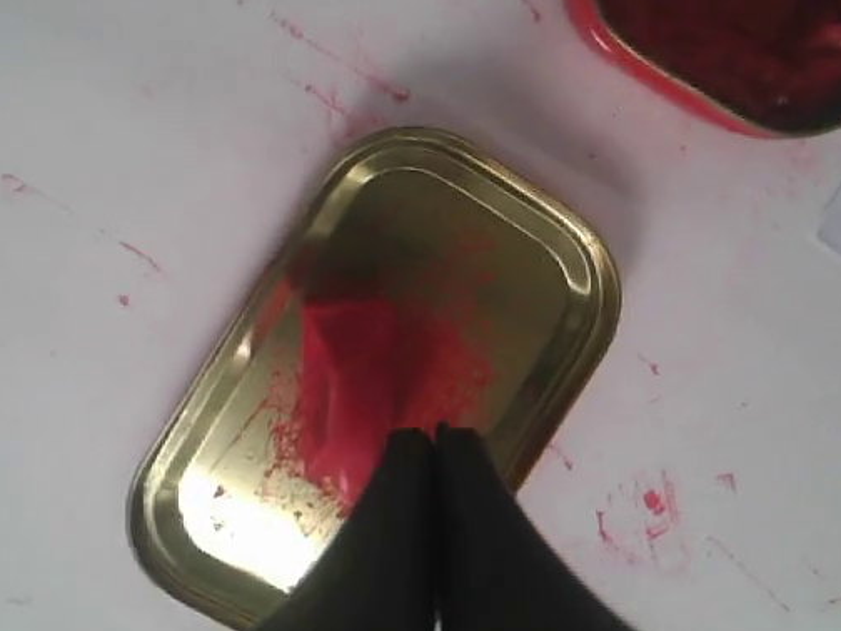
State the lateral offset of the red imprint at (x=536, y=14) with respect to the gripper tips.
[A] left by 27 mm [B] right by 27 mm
B
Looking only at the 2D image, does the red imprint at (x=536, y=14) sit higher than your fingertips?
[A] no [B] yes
B
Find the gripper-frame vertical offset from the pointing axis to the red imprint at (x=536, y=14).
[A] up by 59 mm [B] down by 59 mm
A
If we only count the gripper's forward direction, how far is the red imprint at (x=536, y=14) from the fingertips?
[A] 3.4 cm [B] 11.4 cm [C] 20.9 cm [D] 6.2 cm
B
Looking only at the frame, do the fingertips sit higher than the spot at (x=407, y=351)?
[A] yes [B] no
B
